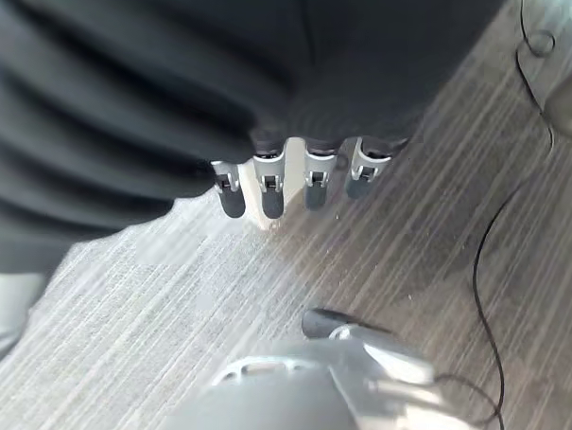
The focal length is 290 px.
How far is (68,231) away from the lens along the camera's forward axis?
0.091m

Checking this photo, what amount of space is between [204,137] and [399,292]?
0.604 metres

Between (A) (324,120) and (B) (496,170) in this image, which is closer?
(A) (324,120)

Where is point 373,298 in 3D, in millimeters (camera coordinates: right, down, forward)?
(181, 172, 582)

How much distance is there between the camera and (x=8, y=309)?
0.160 metres

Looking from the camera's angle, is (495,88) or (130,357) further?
(495,88)

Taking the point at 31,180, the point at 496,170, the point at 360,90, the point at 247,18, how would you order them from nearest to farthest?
the point at 247,18 < the point at 360,90 < the point at 31,180 < the point at 496,170

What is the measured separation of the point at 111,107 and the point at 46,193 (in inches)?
2.69

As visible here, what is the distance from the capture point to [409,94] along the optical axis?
0.073 meters

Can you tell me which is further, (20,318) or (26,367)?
(26,367)

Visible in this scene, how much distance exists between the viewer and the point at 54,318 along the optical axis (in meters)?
0.561

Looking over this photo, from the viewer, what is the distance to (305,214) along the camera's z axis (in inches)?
24.58

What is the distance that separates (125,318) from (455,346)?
67.0cm

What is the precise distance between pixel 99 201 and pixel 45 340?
68.7 centimetres

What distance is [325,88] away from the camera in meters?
0.069

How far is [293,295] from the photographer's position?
578 millimetres

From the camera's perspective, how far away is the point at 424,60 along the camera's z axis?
0.064 metres

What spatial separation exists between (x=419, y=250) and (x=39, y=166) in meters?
0.641

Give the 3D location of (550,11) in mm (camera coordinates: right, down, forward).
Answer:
(694, -532, 762)

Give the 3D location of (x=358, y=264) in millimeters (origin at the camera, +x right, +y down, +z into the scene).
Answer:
(154, 105, 601)

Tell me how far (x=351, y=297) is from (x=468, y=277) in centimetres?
25.6

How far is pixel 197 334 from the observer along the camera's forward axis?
553 millimetres

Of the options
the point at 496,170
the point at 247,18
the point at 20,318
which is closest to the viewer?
the point at 247,18
